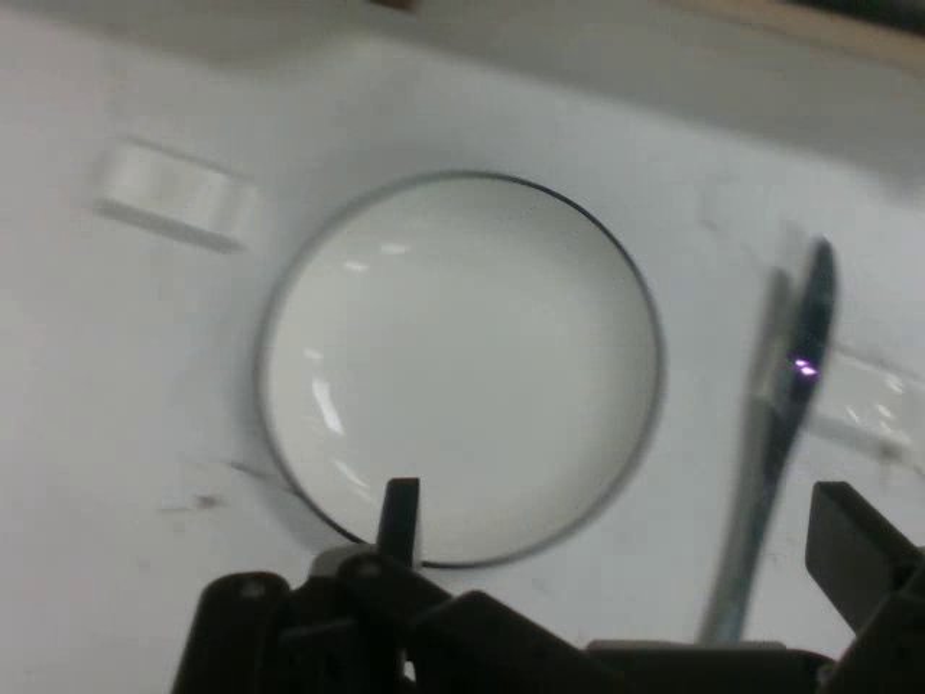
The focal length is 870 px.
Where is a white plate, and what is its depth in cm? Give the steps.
Position in the image: (464, 343)
Opposite edges: (276, 305), (647, 429)
Span in pixels = sqrt((647 - 276)^2 + (429 - 305)^2) = 391 px
Physical span ≈ 18.7 cm
Distance from the camera = focal length * physical span / span in pixels = 870 * 18.7 / 391 = 41.6 cm
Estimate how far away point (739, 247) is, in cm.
43.1
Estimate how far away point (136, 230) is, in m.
0.443
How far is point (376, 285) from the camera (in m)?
0.430
